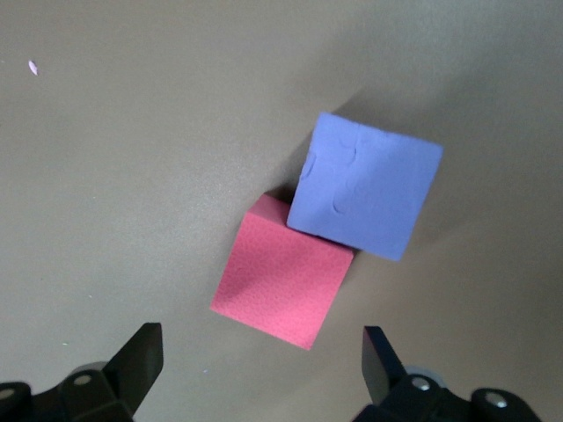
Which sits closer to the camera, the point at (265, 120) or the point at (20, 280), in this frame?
The point at (265, 120) sits closer.

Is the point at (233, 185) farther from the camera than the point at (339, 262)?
yes

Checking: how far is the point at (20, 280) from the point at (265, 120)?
They're about 22.7 cm apart.

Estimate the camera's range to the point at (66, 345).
Somewhere near 27.2 cm.

